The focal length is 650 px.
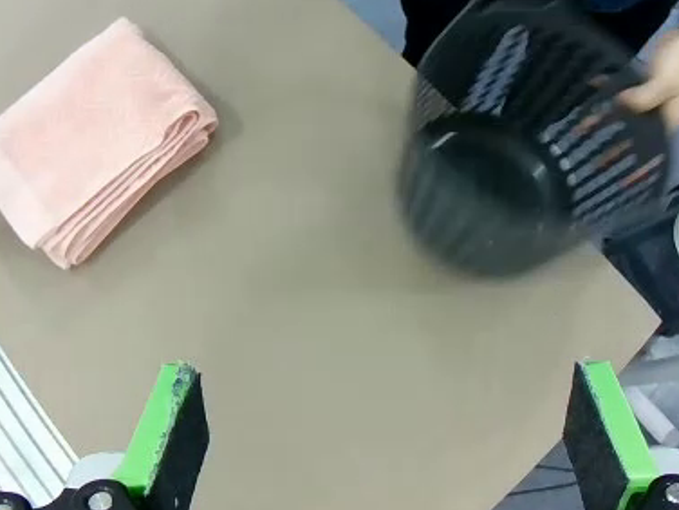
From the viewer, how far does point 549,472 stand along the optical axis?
1.52 metres

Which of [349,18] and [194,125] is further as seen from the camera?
[349,18]

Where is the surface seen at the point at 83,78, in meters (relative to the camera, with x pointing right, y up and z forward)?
(-0.301, 0.202, 0.708)

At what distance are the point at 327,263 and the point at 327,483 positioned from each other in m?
0.24

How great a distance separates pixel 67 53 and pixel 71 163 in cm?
20.0

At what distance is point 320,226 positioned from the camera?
2.394ft

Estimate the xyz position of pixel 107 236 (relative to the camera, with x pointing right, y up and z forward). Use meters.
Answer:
(-0.269, 0.019, 0.726)

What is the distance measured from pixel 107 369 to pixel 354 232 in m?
0.32

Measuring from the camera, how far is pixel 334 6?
2.616ft

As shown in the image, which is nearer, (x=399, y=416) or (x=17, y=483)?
(x=399, y=416)

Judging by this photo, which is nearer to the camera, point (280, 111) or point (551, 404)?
point (551, 404)

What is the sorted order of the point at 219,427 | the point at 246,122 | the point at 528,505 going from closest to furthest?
the point at 219,427, the point at 246,122, the point at 528,505

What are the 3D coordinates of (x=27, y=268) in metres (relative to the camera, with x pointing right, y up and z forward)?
(-0.370, -0.020, 0.718)

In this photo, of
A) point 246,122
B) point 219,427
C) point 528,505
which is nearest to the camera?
point 219,427

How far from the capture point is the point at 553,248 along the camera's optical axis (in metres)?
0.68

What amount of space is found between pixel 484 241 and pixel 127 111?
41.5cm

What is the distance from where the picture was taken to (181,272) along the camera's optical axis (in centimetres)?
71.7

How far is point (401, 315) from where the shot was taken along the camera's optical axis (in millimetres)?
707

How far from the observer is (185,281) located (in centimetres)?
71.5

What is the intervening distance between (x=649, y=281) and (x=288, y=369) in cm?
112.6

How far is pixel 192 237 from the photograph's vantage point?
0.73m

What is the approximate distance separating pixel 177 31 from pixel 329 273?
1.215ft

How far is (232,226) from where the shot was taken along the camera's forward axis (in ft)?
2.39
